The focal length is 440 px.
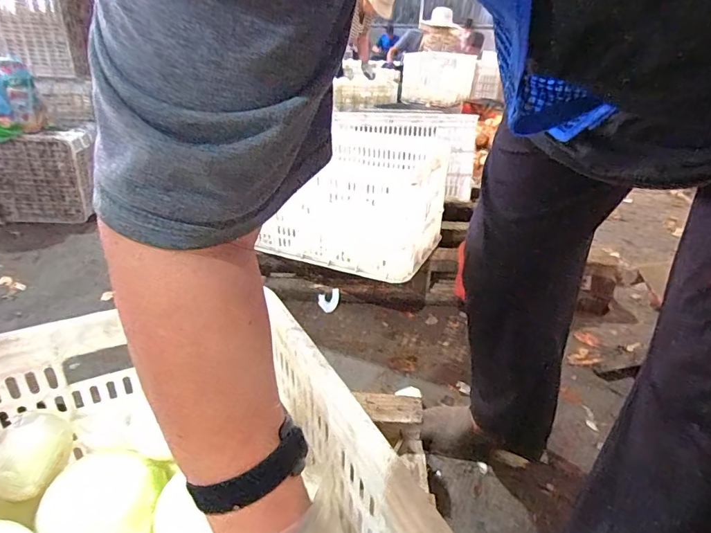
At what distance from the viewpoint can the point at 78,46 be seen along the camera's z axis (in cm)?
170.1

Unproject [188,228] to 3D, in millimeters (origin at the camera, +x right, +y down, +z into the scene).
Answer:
(-86, -20, 230)

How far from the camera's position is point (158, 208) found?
221mm

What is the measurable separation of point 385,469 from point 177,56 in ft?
0.910

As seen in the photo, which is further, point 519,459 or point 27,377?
point 519,459

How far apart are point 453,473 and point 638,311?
2.969 feet

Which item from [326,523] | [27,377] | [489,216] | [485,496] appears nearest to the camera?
[326,523]

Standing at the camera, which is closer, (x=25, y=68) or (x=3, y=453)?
(x=3, y=453)

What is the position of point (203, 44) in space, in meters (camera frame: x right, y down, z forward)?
(-0.064, -0.093, 0.187)

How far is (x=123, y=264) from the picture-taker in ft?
0.780

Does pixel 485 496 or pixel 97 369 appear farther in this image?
pixel 485 496

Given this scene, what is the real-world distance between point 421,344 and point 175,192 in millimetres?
979

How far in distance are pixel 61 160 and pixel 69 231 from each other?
25.9 centimetres

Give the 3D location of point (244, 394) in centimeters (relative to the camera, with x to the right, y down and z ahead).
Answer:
(-6.7, 7.8, 26.9)

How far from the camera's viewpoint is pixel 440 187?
3.814ft

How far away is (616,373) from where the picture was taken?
40.09 inches

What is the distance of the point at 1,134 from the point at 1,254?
411 mm

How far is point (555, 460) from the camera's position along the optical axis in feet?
2.736

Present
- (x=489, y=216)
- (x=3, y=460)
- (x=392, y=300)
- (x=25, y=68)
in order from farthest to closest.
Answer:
(x=25, y=68)
(x=392, y=300)
(x=489, y=216)
(x=3, y=460)

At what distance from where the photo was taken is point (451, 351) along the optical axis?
1112 mm

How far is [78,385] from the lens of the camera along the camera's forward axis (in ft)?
1.568

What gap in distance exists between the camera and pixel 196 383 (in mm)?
252

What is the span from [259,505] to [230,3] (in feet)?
0.901
